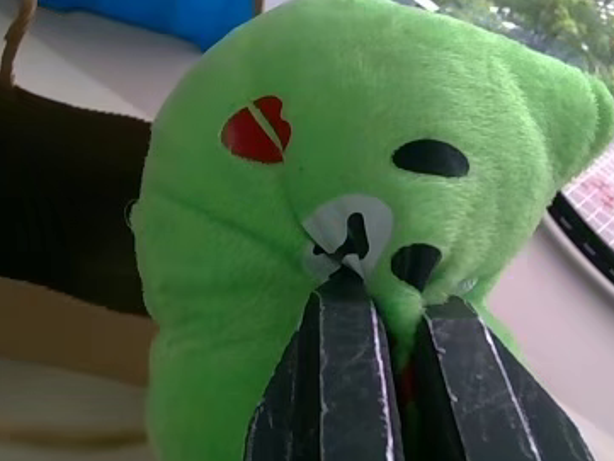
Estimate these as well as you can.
Operator: Using depth, how far is the spot at pixel (368,41) from the spot at pixel (449,308)? No need to be exact.
Robot: approx 4 cm
Operator: Using depth, how far is the spot at pixel (517,162) from the spot at pixel (165,432)? No need to be exact.
Robot: approx 7 cm
Operator: Using depth, how far is the spot at pixel (611,329) from the spot at pixel (492,148)? No need to be exact.
Robot: approx 40 cm
Operator: Please tell me the depth of the spot at pixel (368,41) as seen from the camera. No need to be exact.
Robot: Estimated at 10 cm.
Operator: Which is nearest the camera out of the spot at pixel (611,329) and the spot at pixel (449,308)?
Robot: The spot at pixel (449,308) is nearer.
Operator: What distance separates the spot at pixel (165,432) from the camera? No need to be exact.
Robot: 11 cm from the camera.
Operator: What's the range from the camera to the spot at pixel (390,262)? No need to be exact.
Robot: The camera is 9 cm from the spot at pixel (390,262).
